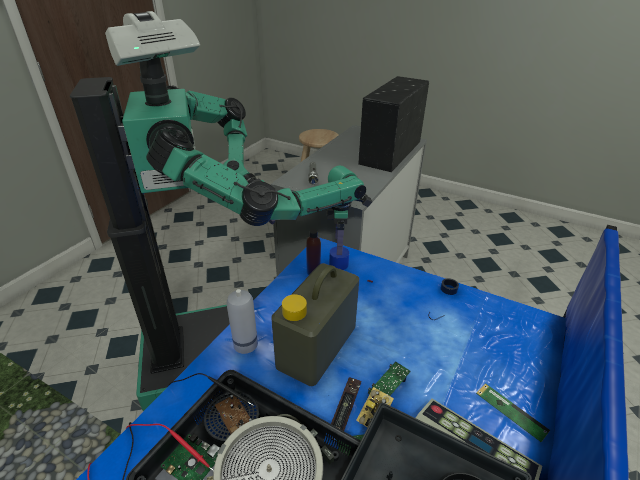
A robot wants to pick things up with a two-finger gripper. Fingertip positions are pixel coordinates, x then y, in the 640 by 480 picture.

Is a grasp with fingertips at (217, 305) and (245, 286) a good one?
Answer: No

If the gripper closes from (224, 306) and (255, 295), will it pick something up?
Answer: Yes

